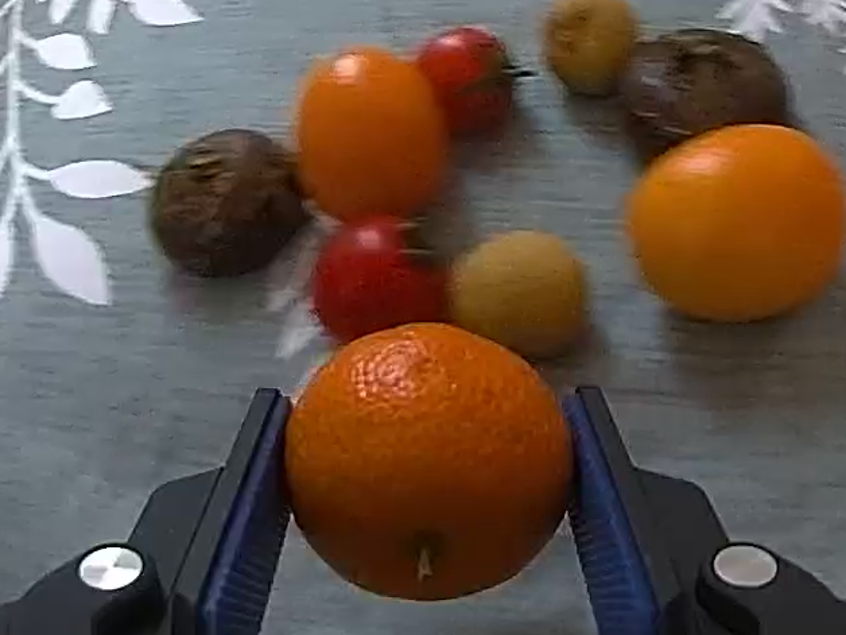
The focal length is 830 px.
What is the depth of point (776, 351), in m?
0.151
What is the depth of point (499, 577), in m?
0.100
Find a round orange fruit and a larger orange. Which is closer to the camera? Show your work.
Round orange fruit: pixel (738, 217), depth: about 14.3 cm
Larger orange: pixel (423, 442), depth: about 9.6 cm
Comparison: 9.6 < 14.3
Closer: larger orange
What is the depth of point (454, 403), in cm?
9.8
